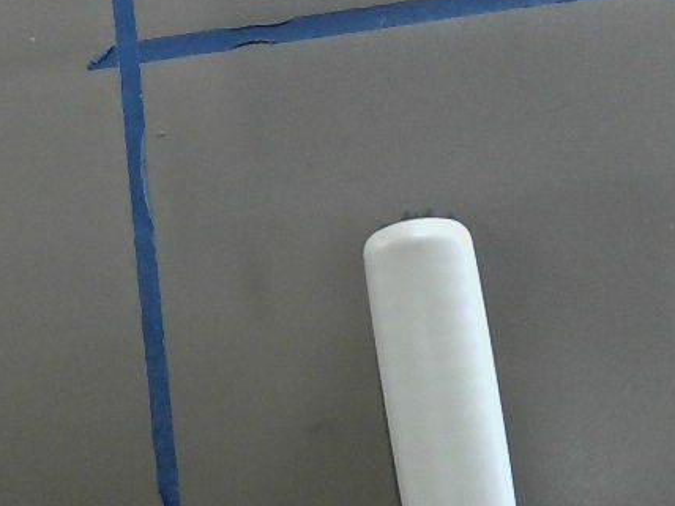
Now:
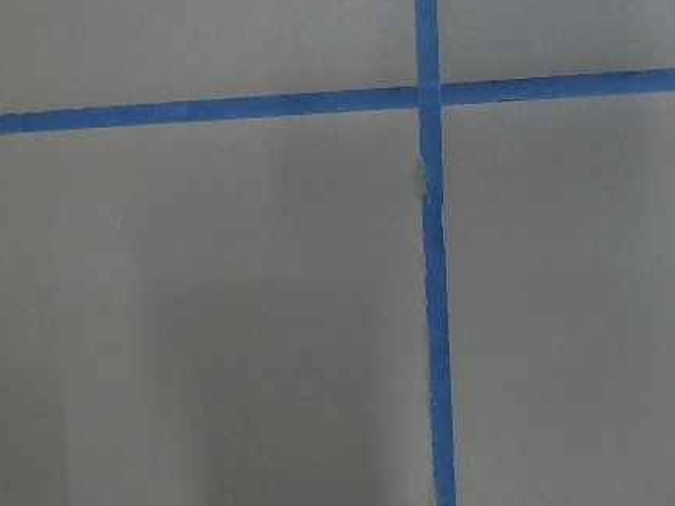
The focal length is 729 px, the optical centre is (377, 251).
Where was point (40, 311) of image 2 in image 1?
[642, 210]
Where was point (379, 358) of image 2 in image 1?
out of view
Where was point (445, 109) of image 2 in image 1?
out of view
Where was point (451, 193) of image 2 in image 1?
out of view
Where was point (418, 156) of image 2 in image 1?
out of view
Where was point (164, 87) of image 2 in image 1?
out of view
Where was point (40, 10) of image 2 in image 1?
out of view
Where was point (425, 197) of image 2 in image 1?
out of view
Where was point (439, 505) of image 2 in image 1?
out of view
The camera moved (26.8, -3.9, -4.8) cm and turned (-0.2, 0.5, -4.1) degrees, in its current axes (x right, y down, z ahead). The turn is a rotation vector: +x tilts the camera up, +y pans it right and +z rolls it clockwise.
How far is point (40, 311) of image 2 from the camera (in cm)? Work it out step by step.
Match in image 1: (642, 210)
Lens distortion: small
With the camera's turn undone = (642, 210) rotated by (0.2, -0.5, 4.1) degrees = (637, 226)
Shift in x = 637 - 40 = 597 px
Pixels from centre = 637 - 377 = 260 px
Depth = (focal length · move right - pixels from centre · move ahead) / shift = (729 · 26.8 - 260 · (-4.8)) / 597 = (19537.2 - (-1248)) / 597 = 20785.2 / 597 = 34.8 cm
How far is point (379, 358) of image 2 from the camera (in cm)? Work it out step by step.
Match in image 1: out of view, so can't triangulate
Estimated depth ≈ 33.0 cm
